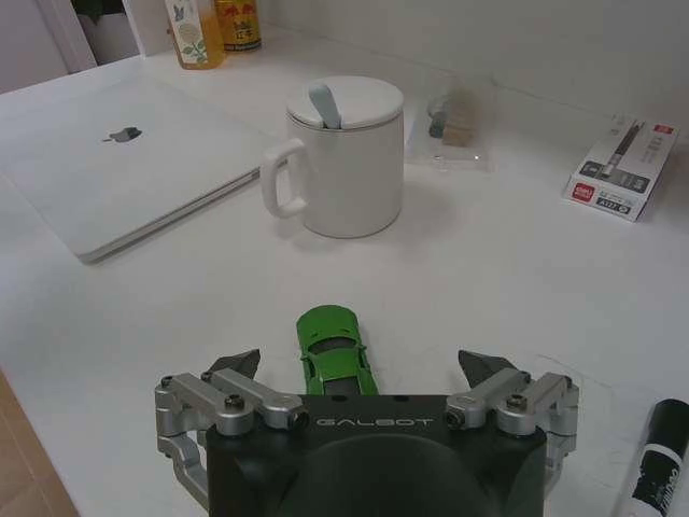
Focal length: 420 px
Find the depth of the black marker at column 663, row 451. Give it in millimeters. Around 199 mm.
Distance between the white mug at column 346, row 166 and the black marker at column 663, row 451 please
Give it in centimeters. Around 23.7 cm.
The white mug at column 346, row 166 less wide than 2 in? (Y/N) N.
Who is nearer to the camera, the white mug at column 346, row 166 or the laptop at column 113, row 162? The white mug.
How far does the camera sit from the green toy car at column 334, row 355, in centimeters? Around 22.2 cm.
